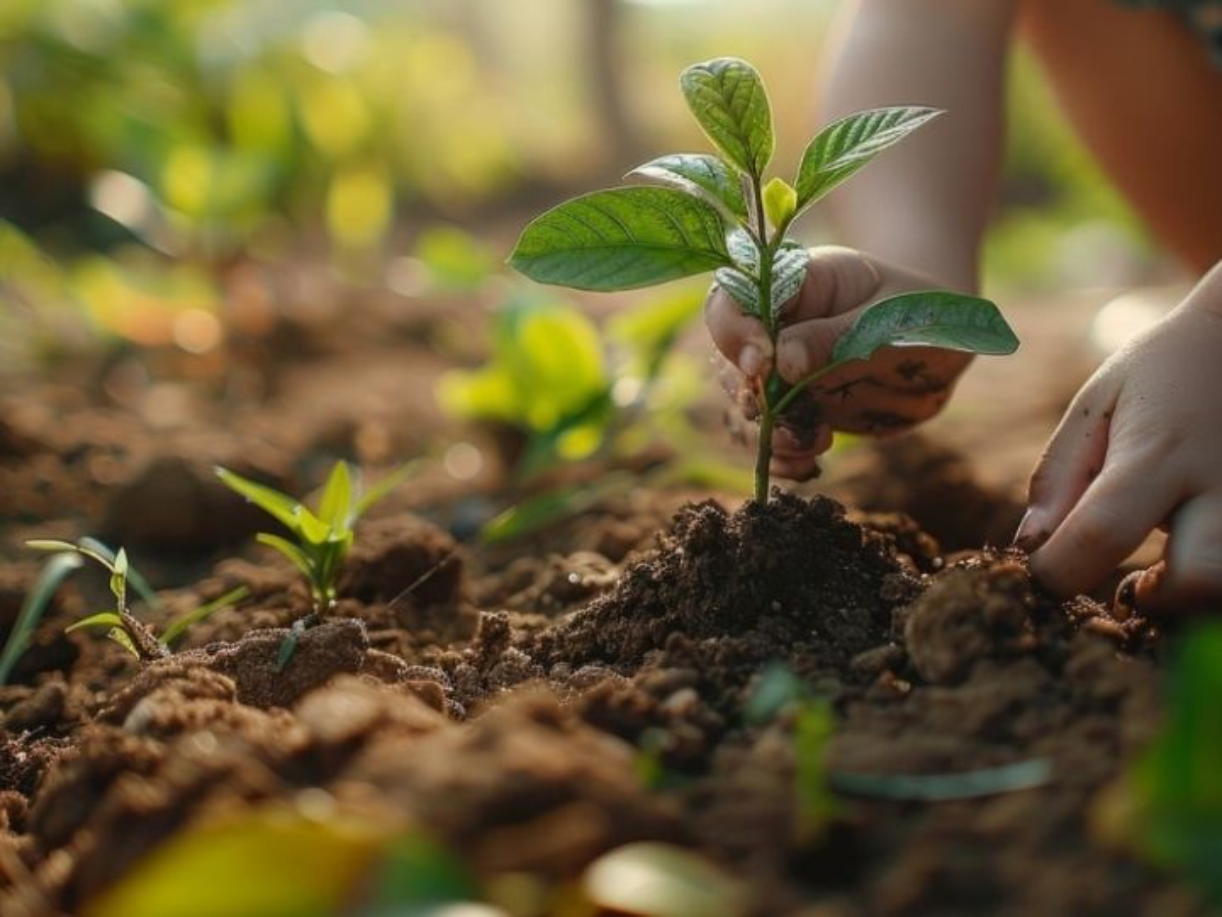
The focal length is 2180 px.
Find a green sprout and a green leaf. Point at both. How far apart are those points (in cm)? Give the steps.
Green sprout: at (749, 231), depth ≈ 55.6 cm
Green leaf: at (622, 240), depth ≈ 55.5 cm
Offset across the image ≈ 3.2 cm
Depth offset = 55.6 − 55.5 = 0.1 cm
Straight-line distance = √(offset across the image² + depth offset²) = √(3.2² + 0.1²) = 3.2 cm
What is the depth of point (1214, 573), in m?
0.538
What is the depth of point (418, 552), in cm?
66.4
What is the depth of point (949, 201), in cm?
75.6
